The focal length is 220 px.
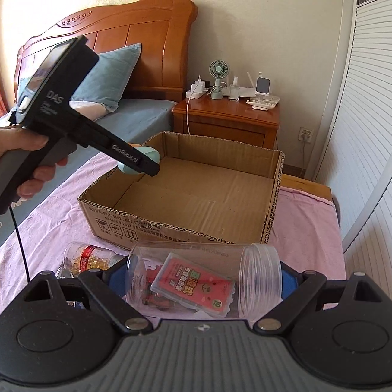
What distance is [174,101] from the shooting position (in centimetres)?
111.4

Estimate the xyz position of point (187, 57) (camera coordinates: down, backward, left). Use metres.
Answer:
(-0.812, -1.139, 0.054)

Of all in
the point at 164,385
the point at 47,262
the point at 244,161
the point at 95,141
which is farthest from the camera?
the point at 244,161

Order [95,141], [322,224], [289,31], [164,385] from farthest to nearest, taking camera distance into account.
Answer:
[289,31] > [322,224] > [95,141] > [164,385]

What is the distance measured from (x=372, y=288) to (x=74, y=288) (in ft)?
0.40

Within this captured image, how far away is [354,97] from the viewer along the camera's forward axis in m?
0.76

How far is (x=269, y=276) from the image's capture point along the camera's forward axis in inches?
4.08

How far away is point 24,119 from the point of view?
0.12m

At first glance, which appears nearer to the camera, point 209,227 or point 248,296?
point 248,296

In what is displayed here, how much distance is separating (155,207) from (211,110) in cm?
71.4

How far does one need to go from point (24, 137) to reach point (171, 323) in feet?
0.57

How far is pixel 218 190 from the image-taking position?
1.299 feet

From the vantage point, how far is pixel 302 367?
36 millimetres

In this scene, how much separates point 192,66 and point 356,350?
137.9cm

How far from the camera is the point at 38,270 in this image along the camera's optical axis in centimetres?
27.5

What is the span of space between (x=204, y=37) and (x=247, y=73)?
328 mm

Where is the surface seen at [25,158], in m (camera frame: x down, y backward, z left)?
(-0.034, -0.151, 0.147)

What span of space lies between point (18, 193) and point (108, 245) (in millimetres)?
178

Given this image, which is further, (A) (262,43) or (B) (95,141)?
(A) (262,43)

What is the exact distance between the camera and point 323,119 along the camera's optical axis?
3.610 ft

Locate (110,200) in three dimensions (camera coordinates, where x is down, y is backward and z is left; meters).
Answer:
(0.006, -0.351, 0.140)

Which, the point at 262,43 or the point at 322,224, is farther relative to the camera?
the point at 262,43

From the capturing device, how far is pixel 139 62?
3.488 ft
